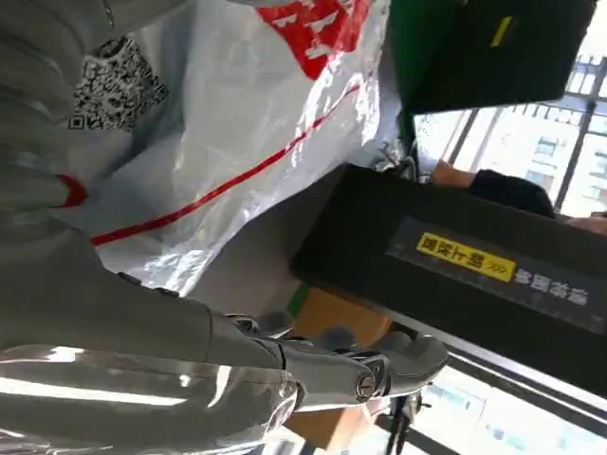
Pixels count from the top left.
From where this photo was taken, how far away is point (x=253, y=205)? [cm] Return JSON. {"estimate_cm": 22.1}
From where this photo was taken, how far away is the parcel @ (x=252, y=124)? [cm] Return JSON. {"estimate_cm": 19.5}
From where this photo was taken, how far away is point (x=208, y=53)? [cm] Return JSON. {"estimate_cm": 18.0}
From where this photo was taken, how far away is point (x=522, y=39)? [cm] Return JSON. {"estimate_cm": 60.9}
